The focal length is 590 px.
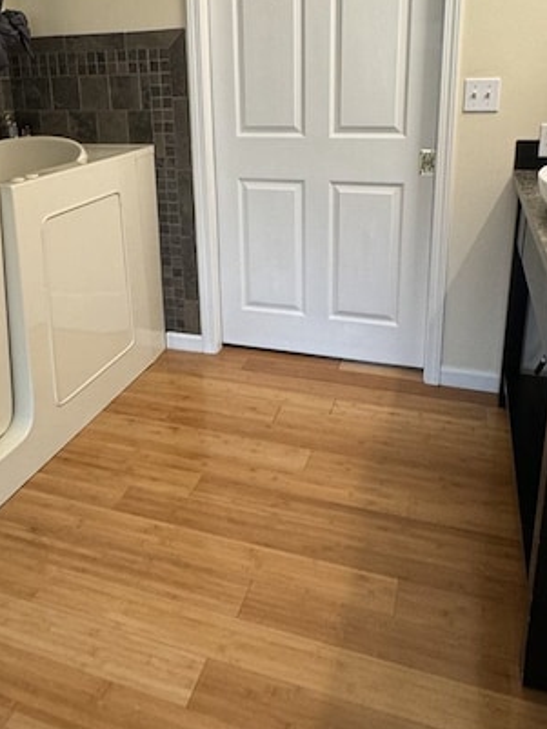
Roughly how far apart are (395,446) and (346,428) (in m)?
0.18

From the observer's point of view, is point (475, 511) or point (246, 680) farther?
point (475, 511)

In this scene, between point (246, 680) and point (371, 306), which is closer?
point (246, 680)

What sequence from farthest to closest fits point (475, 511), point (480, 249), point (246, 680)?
point (480, 249)
point (475, 511)
point (246, 680)

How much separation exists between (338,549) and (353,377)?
90cm

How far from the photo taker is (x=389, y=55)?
1.95m

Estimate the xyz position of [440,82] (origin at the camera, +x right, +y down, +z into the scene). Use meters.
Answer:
(0.57, -0.97, 1.91)

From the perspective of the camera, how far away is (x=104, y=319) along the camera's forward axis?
84.3 inches

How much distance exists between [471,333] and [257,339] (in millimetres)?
873

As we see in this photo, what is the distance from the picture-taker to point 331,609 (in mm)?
1506

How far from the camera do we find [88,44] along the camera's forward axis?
216 centimetres

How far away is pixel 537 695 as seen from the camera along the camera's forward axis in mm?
1349

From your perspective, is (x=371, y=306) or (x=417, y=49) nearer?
(x=417, y=49)

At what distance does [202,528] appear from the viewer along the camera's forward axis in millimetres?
1725

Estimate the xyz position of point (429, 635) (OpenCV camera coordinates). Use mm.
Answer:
(325, 551, 1456)

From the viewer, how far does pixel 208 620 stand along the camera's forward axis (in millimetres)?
1471

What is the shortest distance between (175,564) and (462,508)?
0.80 meters

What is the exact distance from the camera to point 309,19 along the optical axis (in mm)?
1963

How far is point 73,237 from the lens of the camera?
188 centimetres

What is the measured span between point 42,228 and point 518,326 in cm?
160

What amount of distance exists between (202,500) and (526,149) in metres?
1.53

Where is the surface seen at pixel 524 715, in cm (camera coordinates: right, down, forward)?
(46, 62, 131)

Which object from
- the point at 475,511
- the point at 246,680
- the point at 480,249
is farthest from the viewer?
the point at 480,249
